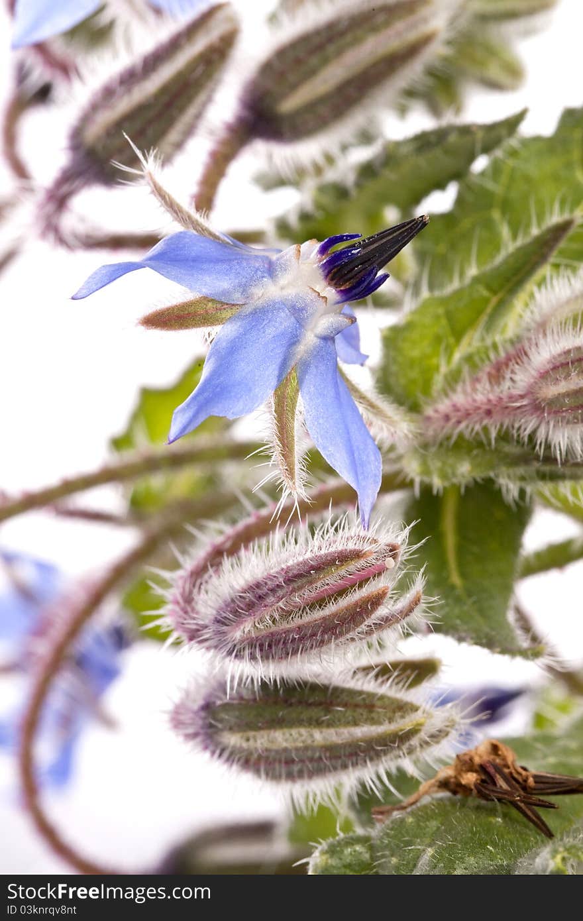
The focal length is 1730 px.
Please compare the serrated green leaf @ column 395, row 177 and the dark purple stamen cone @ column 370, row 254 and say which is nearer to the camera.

dark purple stamen cone

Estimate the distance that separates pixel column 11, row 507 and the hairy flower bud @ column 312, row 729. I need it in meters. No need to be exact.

0.03

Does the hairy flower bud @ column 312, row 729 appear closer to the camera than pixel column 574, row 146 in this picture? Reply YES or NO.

YES

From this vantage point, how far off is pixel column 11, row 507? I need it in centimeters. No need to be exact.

12

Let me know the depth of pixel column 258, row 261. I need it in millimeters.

93

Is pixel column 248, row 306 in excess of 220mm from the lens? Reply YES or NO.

NO

